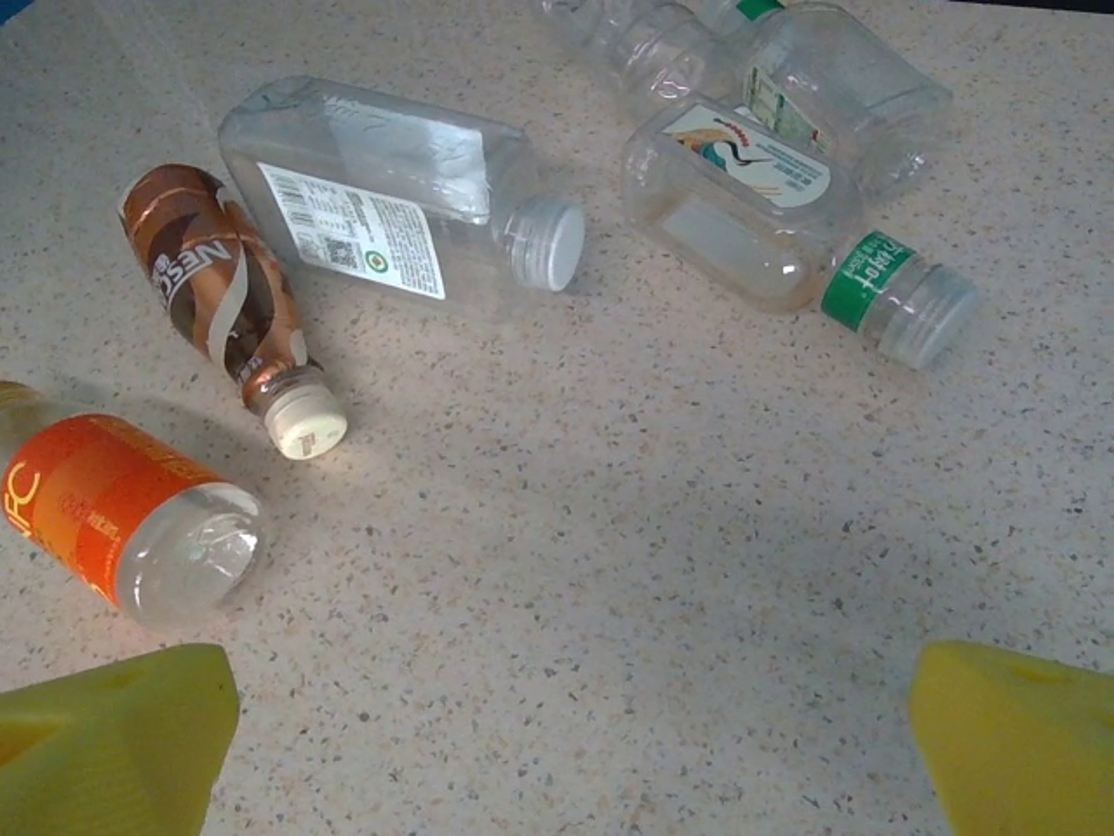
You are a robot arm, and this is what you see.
Which side of the photo is the orange-labelled bottle at x=105, y=505 on, left or right? Left.
If someone accidentally deleted half the image and the orange-labelled bottle at x=105, y=505 survived, which half went, left or right? Right.
